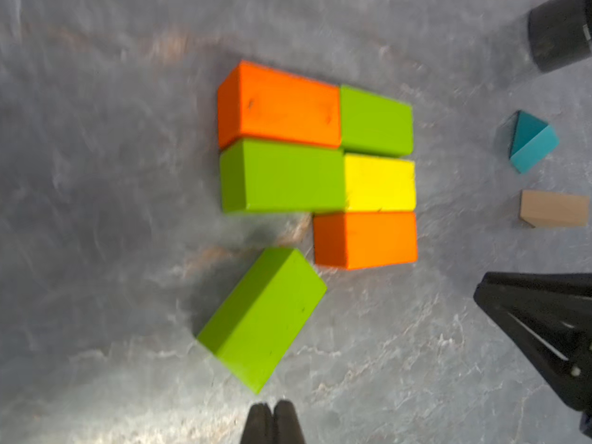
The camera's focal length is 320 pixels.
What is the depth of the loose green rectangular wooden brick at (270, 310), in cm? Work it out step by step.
Physical size: about 5.9 cm
Opposite edges: (226, 366), (308, 262)
Size in the image = sqrt((308 - 226)^2 + (366 - 262)^2) = 132 px
Distance = focal length * physical size / size in the image = 320 * 5.9 / 132 = 14.3 cm
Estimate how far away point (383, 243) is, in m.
0.185
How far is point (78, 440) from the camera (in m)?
0.135
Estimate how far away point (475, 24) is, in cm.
29.3
